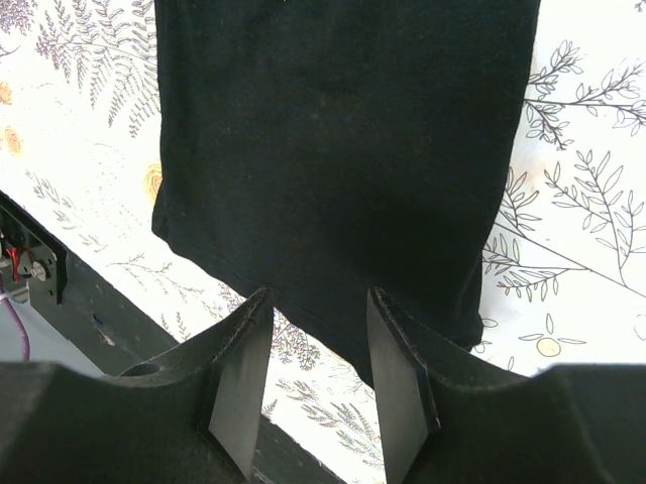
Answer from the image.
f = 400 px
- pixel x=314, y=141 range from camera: 7.0 inches
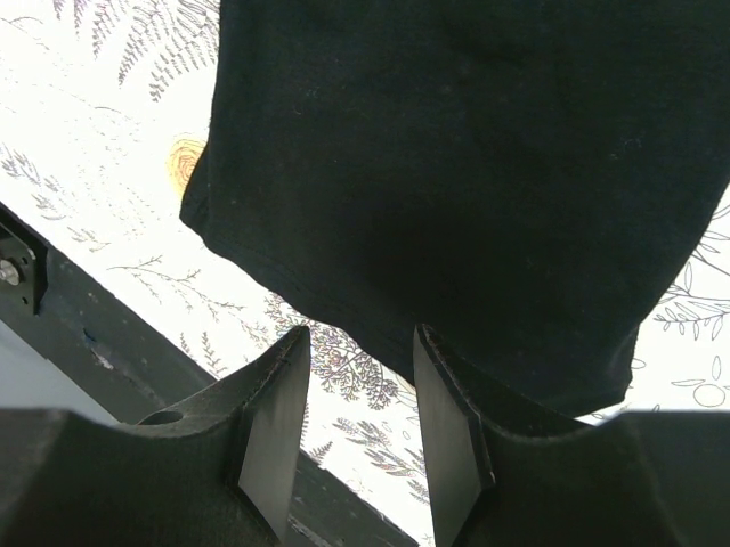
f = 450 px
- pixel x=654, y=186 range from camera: 4.8 inches
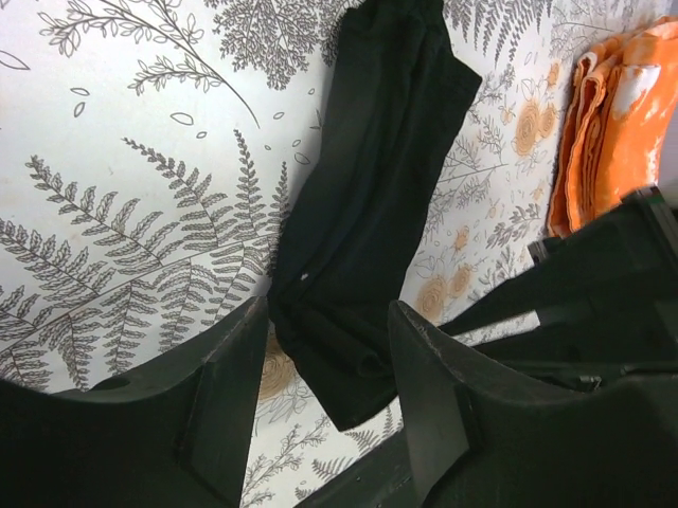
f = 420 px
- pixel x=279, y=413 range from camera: 9.2 inches
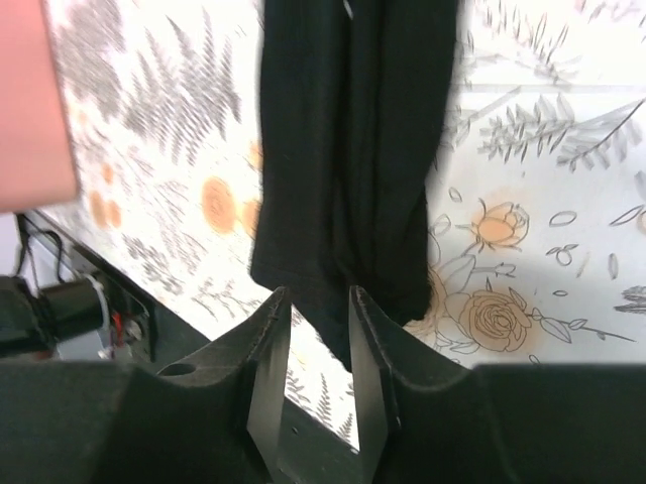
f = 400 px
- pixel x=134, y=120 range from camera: 12.5 inches
